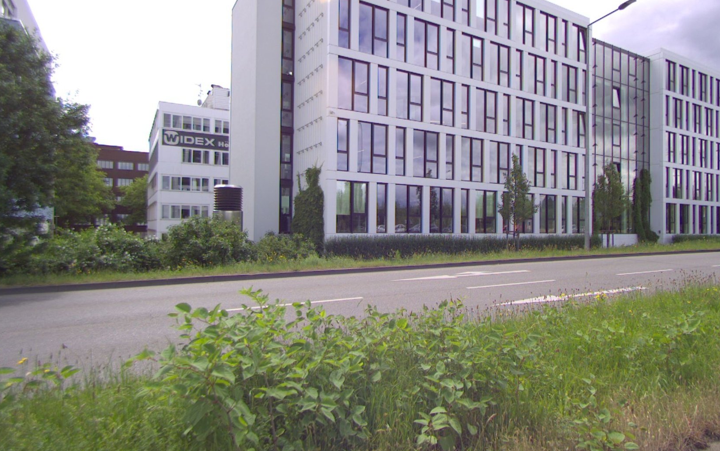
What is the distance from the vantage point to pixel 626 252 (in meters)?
18.6

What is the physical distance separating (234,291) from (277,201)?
21.2m

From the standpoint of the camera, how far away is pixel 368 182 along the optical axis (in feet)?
85.7

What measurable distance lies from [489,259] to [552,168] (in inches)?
928

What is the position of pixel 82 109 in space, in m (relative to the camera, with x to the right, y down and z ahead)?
(-6.54, -2.62, 10.38)

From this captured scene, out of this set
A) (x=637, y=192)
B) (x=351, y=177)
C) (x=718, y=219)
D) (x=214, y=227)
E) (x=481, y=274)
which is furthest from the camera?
(x=718, y=219)

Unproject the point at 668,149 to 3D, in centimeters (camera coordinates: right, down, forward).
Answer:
(3232, -761, 4375)

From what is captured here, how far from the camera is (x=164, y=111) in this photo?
5467 centimetres

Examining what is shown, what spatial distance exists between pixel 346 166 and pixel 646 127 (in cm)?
3571

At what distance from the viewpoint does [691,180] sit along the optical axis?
45643mm

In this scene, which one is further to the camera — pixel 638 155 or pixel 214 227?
pixel 638 155

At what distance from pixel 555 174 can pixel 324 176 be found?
2037 cm

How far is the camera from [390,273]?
38.3 feet

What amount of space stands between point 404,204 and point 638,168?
2995 centimetres

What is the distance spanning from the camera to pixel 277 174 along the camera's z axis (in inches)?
1166

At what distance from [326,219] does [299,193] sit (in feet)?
11.4

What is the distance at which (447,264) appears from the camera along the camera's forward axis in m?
13.8

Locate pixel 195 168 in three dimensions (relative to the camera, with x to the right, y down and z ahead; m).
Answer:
(-20.72, -6.88, 55.14)

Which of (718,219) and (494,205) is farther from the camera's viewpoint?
(718,219)

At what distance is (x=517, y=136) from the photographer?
3228 centimetres

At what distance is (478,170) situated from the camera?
30864 mm

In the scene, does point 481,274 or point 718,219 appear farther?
point 718,219

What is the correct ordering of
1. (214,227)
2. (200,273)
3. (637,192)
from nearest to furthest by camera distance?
(200,273)
(214,227)
(637,192)
